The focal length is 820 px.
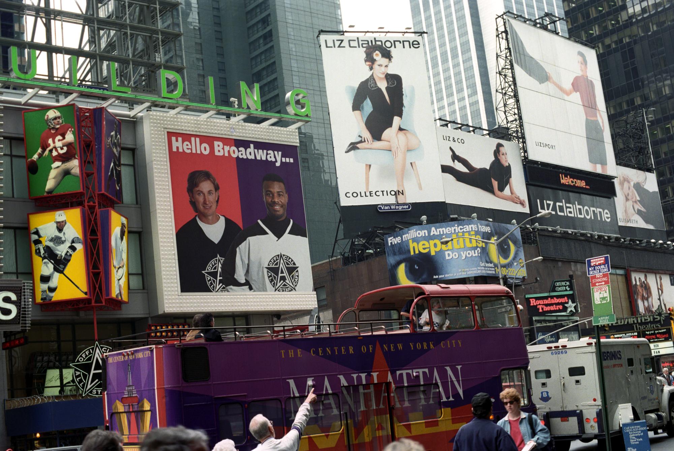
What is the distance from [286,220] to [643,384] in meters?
19.7

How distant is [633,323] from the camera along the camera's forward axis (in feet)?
174

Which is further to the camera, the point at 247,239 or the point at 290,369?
the point at 247,239

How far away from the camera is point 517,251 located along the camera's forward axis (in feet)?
187

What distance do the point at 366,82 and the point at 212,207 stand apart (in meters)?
24.8

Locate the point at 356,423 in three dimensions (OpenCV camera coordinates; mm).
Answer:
(408, 4106, 17016)

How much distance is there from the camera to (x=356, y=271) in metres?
60.1

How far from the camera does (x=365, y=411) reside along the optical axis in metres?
17.3

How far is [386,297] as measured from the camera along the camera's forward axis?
67.4 feet

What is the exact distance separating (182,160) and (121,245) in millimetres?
5107

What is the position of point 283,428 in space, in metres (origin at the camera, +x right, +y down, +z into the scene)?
(-1.03, 3.94, 15.94)

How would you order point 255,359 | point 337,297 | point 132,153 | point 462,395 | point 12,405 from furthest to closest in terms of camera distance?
point 337,297 → point 132,153 → point 12,405 → point 462,395 → point 255,359

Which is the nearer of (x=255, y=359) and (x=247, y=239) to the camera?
(x=255, y=359)

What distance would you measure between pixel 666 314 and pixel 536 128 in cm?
1843

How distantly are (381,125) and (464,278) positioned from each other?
12226mm

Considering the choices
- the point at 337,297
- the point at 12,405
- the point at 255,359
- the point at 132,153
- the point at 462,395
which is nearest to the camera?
the point at 255,359

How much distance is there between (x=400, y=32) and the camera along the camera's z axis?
59906 millimetres

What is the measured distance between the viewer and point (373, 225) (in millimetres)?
57188

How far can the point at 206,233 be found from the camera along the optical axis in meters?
36.0

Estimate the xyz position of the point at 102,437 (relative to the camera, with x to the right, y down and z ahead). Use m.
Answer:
(-1.46, 1.32, 5.12)

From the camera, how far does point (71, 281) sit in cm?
3166

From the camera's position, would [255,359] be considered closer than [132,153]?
Yes

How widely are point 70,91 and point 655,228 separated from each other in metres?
61.6
